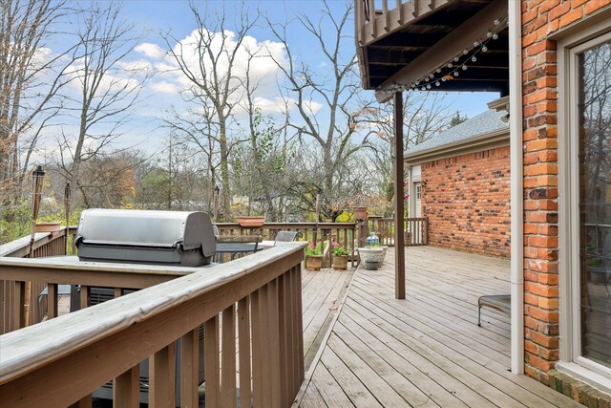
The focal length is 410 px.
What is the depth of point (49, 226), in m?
4.539
